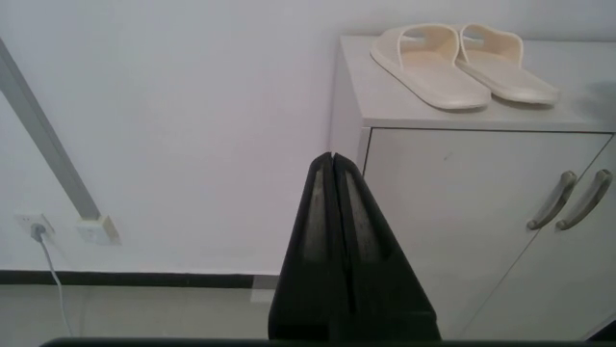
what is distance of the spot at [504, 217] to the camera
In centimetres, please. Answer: 33cm from the camera.
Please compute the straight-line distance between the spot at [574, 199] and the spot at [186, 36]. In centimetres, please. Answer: About 49cm, straight-line.
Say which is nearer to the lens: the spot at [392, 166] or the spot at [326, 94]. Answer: The spot at [392, 166] is nearer.
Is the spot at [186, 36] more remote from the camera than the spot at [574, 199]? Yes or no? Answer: yes
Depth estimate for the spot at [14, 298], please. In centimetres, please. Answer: It's 72cm away.
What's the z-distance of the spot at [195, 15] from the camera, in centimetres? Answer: 41cm.
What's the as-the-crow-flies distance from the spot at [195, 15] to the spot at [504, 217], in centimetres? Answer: That's roughly 44cm.
